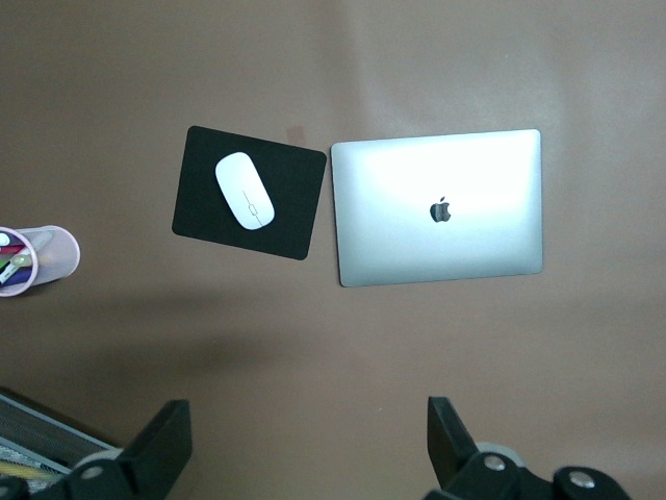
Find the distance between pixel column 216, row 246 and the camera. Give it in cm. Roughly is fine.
60 cm.
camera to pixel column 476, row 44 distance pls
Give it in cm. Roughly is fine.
57 cm.
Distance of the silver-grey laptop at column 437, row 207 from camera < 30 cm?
Nope.
